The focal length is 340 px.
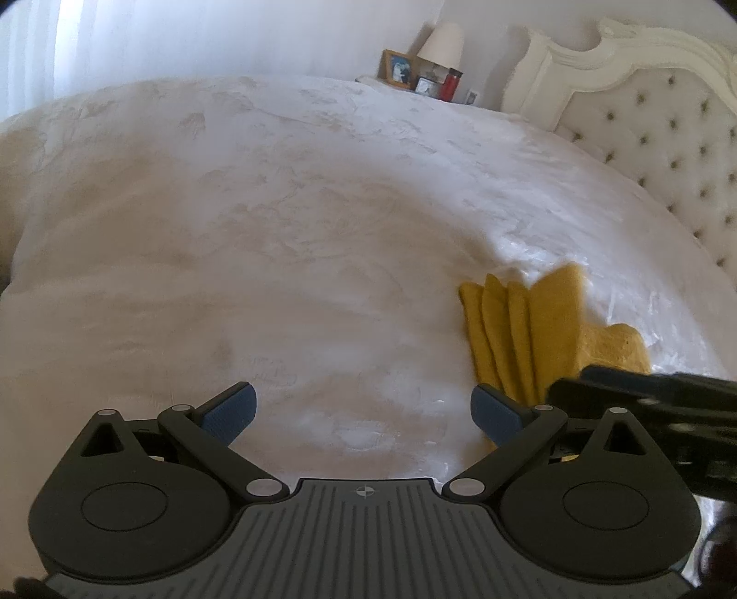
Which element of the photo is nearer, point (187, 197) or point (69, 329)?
point (69, 329)

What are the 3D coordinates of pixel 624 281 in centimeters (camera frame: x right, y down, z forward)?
(43.4, -5.9, 45.7)

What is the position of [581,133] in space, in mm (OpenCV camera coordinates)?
(844, -711, 1010)

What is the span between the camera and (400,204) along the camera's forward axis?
0.335m

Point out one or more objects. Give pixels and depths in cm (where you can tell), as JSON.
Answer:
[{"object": "headboard", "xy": [668, 152]}, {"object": "white bedspread", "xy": [277, 208], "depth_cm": 26.9}]

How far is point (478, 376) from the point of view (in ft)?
0.737

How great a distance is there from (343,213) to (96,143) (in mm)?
259

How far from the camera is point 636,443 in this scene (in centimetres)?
6.7

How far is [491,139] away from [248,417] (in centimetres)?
79.5

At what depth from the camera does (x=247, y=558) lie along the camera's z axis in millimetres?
44

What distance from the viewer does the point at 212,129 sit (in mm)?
313

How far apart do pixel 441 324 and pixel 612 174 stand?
1.142 meters

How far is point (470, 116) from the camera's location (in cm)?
76.0

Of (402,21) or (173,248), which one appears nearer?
(173,248)

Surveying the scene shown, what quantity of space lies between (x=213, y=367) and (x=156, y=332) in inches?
1.57

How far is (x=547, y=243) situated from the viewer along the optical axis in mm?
408

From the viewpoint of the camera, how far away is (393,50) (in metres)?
1.189

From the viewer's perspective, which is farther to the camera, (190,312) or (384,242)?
(384,242)
